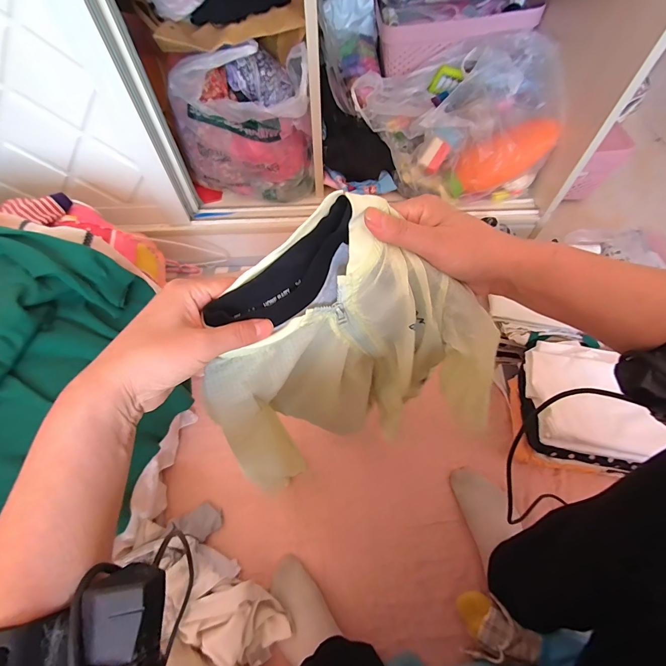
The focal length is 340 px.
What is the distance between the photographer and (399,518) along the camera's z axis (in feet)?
1.97

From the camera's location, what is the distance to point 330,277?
0.899 ft

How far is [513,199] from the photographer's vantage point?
818mm

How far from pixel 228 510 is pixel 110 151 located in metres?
0.71

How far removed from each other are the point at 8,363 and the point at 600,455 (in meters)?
0.86

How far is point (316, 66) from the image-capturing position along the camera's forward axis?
60.5cm

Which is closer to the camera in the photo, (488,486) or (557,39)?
(488,486)

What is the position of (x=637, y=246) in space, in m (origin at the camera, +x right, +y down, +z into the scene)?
(0.642, -0.182, 0.717)

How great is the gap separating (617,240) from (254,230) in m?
0.83

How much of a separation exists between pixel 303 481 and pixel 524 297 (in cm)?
49.9

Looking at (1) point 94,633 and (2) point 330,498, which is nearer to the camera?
(1) point 94,633

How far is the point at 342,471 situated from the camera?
629 mm

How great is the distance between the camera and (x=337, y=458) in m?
0.63

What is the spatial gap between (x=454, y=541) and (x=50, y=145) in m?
1.03

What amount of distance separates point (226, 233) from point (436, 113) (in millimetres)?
550

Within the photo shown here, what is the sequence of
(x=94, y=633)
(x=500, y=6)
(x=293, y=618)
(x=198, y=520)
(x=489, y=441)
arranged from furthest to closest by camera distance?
(x=500, y=6)
(x=489, y=441)
(x=198, y=520)
(x=293, y=618)
(x=94, y=633)

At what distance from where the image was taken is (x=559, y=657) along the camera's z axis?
0.42m

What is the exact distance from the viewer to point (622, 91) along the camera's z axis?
56.8cm

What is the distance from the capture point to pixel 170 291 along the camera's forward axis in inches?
9.42

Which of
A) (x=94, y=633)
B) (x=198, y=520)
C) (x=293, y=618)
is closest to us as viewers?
(x=94, y=633)

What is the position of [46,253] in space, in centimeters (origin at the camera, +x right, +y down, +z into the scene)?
(-38.7, -10.8, 45.9)

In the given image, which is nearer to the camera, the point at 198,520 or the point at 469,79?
the point at 198,520

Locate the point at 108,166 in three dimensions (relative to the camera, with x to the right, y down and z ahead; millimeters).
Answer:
(-455, -337, 689)
